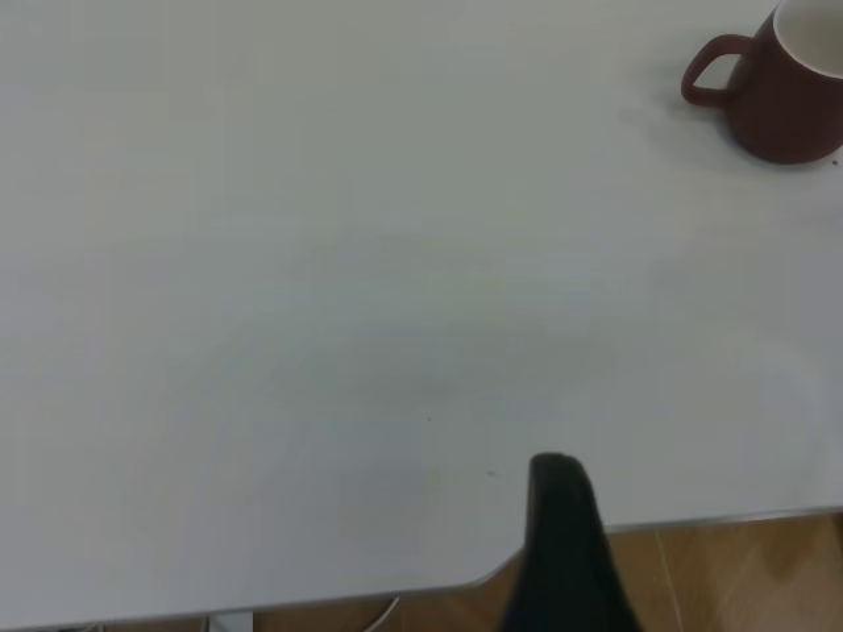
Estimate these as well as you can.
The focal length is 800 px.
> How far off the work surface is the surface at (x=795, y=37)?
74 mm.
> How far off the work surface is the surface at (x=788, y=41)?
75 mm.
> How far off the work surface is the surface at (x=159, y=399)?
0 mm.
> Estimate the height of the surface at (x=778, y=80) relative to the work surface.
67 mm.
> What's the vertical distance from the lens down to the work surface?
471 mm.
